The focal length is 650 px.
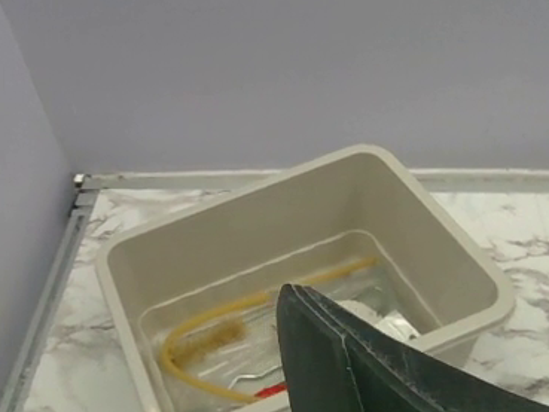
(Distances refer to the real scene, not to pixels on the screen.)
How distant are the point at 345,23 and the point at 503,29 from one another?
0.481 feet

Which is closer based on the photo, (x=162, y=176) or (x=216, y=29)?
(x=216, y=29)

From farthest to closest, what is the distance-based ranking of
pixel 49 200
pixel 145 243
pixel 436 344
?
pixel 49 200 → pixel 145 243 → pixel 436 344

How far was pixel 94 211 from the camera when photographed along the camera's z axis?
2.643ft

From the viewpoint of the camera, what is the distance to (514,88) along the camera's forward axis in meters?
0.725

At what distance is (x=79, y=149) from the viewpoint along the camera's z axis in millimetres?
834

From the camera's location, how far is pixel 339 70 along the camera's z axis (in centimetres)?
71.9

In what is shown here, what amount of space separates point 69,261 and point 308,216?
1.005 feet

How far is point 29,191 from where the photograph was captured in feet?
2.422

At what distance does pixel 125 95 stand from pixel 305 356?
67.9 centimetres

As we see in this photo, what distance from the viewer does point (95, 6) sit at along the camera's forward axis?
0.674m

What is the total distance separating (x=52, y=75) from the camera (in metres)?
0.746

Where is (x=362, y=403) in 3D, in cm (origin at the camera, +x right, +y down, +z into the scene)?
(1.3, 3.0, 10.1)

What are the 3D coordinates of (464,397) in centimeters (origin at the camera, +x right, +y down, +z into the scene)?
(2.4, 2.5, 8.9)

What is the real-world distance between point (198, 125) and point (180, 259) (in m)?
0.233

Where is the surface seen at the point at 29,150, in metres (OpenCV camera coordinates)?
(-0.295, -0.067, 0.739)

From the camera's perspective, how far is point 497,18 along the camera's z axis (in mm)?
666

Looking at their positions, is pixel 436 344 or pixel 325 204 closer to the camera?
pixel 436 344

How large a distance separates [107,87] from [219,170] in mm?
182

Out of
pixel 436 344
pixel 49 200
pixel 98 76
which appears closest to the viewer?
pixel 436 344

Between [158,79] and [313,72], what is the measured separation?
0.175 m

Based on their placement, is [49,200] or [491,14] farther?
[49,200]

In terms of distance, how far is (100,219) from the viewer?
2.611ft
